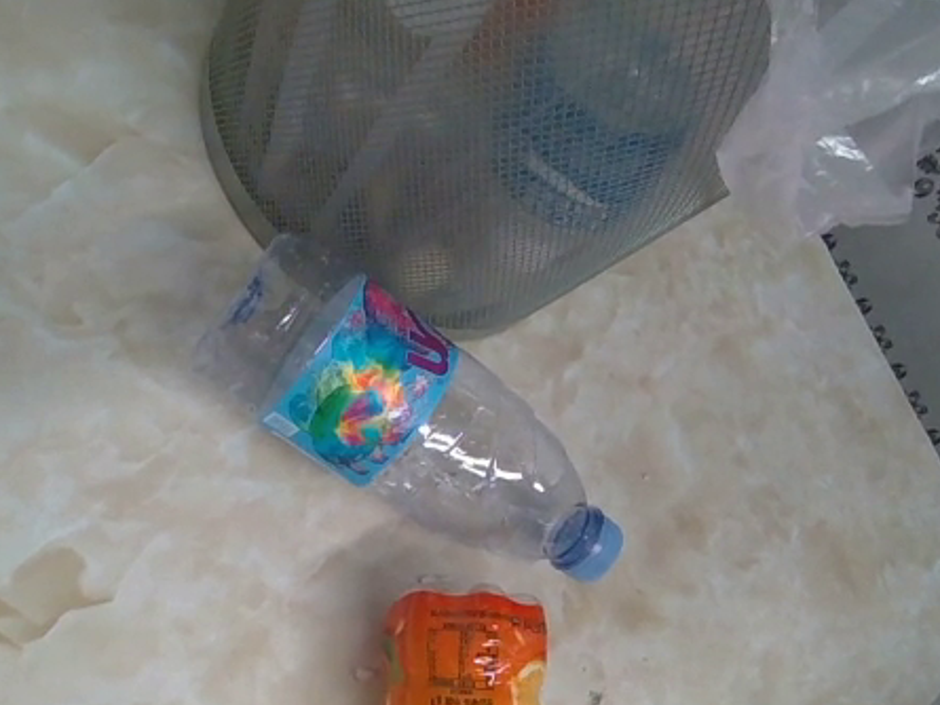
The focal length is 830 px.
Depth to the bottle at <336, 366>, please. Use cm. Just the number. 29.8
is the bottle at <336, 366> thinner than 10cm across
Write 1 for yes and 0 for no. 1
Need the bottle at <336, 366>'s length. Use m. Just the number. 0.192
